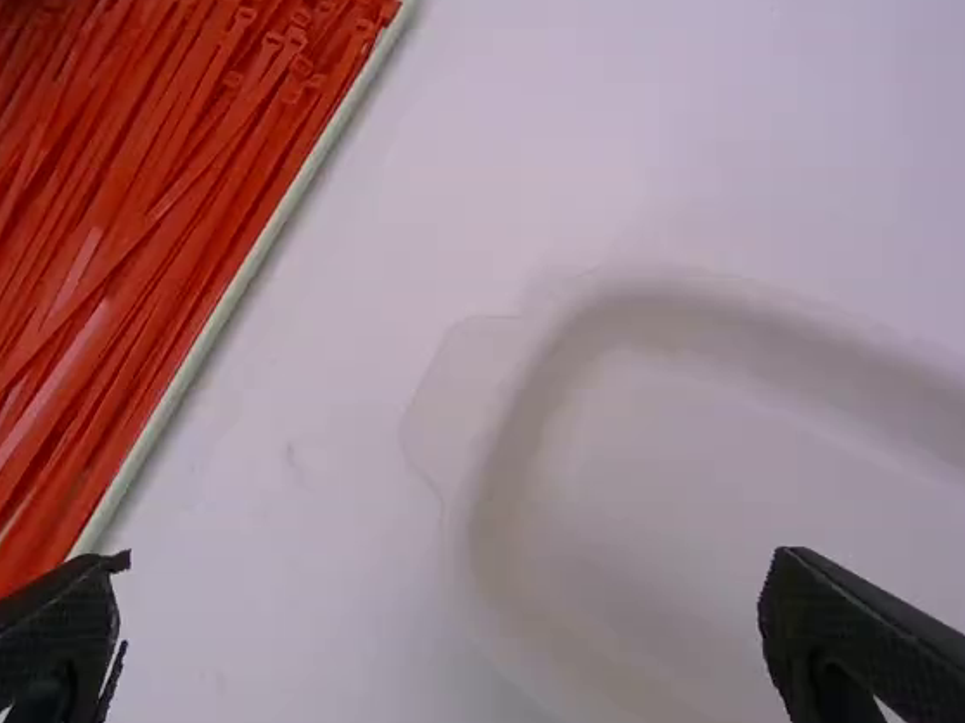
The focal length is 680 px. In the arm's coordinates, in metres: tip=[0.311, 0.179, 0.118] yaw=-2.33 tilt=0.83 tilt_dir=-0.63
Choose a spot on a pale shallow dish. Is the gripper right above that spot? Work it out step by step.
Pale shallow dish: pixel (623, 441)
Spot straight below the gripper: (503, 599)
Error right in the picture ≈ 0.045 m
Error up in the picture ≈ 0.054 m
Picture right, in the arm's axes = (cos(yaw), sin(yaw)) = (cos(-2.33), sin(-2.33)) = (-0.688, -0.725)
Picture up, in the arm's axes = (-sin(yaw), cos(yaw)) = (0.725, -0.688)
Move = error right × picture right + error up × picture up = 0.045 × (-0.688, -0.725) + 0.054 × (0.725, -0.688) = (0.008, -0.070) m
New position = tip + move = (0.311, 0.179) + (0.008, -0.070) = (0.319, 0.109) m
Length of the move = √(0.008² + (-0.070)²) = 0.070 m
Lined up (within 0.02 m)? 0.070 ≥ 0.02, so no
